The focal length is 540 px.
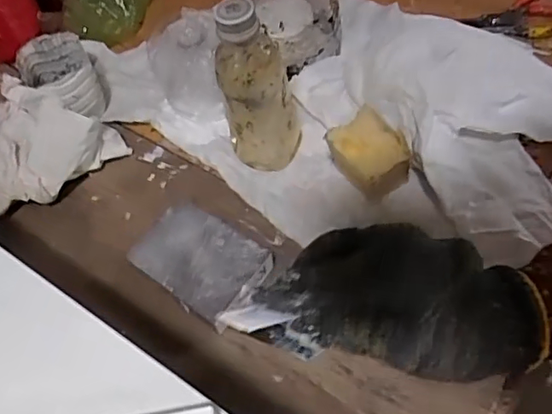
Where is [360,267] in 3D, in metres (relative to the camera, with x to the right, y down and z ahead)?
(0.044, 0.031, 0.283)

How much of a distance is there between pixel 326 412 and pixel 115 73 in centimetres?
40.3

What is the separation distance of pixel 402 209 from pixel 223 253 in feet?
0.512

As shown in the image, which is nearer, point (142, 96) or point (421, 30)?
point (421, 30)

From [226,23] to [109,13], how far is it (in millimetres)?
319

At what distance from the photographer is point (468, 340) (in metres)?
0.270

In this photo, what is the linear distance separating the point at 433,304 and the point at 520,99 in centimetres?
28.3

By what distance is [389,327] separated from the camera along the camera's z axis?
0.902 feet

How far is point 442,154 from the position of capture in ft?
1.420

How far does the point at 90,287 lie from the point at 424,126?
0.295m

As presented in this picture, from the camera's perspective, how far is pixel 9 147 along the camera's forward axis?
18.46 inches

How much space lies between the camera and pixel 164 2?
0.737m

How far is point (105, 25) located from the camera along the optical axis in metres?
0.613

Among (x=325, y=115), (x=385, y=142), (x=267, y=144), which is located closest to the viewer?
(x=385, y=142)

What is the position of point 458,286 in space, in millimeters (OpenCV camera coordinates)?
(91, 39, 273)

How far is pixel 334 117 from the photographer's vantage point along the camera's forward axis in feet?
1.707

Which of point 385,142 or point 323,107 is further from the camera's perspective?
point 323,107

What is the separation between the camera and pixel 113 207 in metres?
0.491

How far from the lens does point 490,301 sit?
0.279 m

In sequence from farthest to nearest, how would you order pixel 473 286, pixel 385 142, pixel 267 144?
1. pixel 267 144
2. pixel 385 142
3. pixel 473 286

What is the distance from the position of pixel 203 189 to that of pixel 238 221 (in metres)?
0.049

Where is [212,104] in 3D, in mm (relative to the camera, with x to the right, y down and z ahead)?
(-64, -104, 538)

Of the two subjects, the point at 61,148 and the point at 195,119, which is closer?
the point at 61,148
